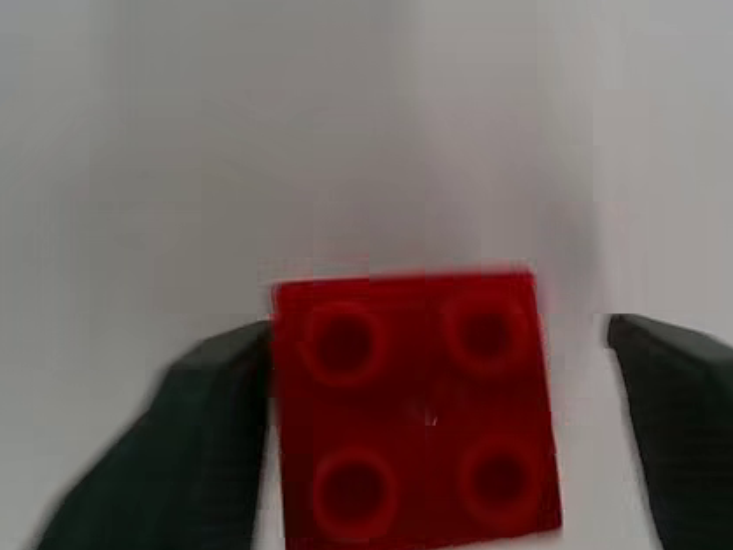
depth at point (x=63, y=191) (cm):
12
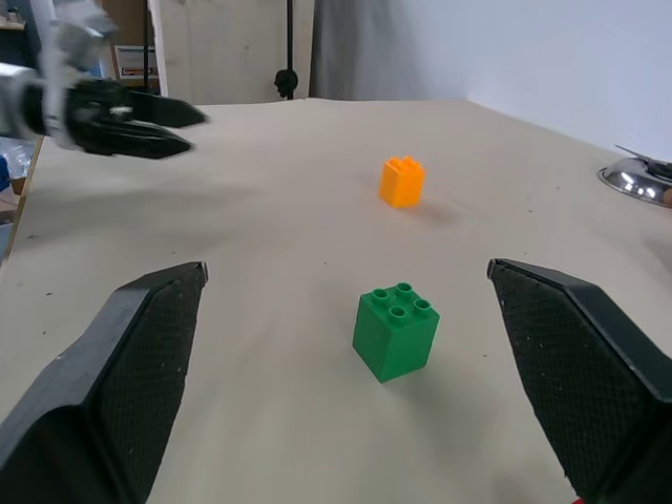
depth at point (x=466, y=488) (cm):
18
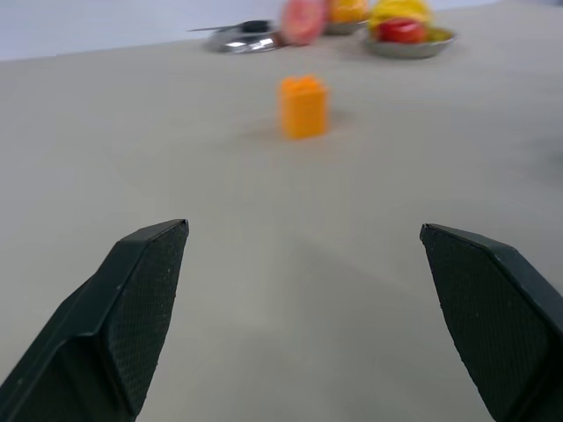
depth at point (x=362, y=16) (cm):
57
